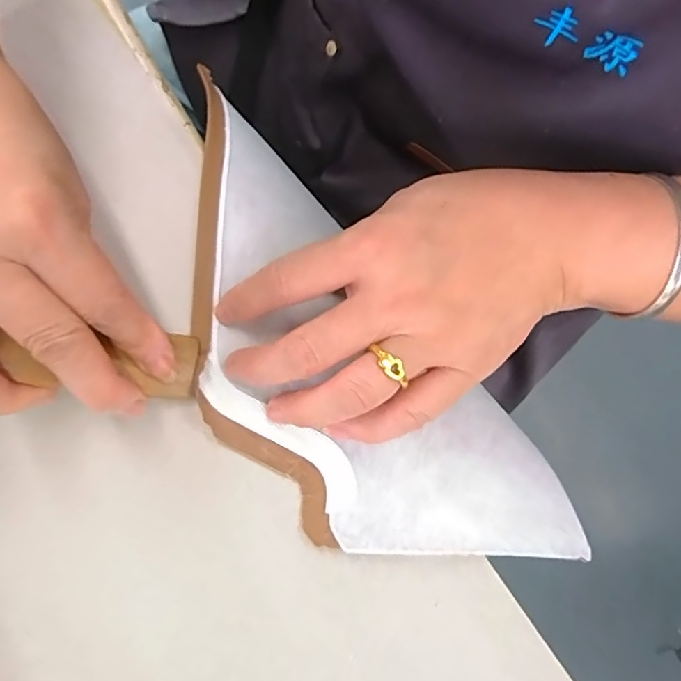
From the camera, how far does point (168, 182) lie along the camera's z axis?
0.258 metres

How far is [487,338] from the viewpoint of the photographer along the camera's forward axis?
0.656 feet

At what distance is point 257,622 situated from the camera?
210mm

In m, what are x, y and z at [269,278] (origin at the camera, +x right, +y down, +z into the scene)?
(-0.028, -0.025, 0.208)

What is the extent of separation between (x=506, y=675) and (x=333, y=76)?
0.338 meters

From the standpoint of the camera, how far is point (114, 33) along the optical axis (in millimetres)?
278

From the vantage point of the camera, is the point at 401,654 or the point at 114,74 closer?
the point at 401,654

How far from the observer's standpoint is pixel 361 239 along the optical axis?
0.648 ft

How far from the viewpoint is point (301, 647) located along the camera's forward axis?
0.683 ft

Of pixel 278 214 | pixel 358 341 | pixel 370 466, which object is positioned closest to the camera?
pixel 358 341

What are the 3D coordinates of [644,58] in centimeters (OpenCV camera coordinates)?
(10.8, -10.0, 18.5)

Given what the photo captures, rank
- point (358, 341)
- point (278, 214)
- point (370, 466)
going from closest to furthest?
point (358, 341)
point (370, 466)
point (278, 214)

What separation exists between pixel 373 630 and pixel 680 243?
7.33 inches

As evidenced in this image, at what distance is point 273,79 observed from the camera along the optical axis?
43.5cm

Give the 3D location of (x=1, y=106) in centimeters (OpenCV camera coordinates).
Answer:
(-11.1, -7.7, 17.3)

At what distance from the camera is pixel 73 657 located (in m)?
0.206

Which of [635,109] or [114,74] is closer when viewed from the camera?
[635,109]

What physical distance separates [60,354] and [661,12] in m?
0.229

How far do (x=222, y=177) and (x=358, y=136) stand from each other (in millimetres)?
165

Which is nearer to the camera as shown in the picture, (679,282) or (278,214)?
(679,282)

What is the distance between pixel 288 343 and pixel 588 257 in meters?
0.114

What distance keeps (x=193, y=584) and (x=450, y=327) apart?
0.143 meters

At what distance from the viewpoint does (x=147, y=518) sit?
8.59 inches
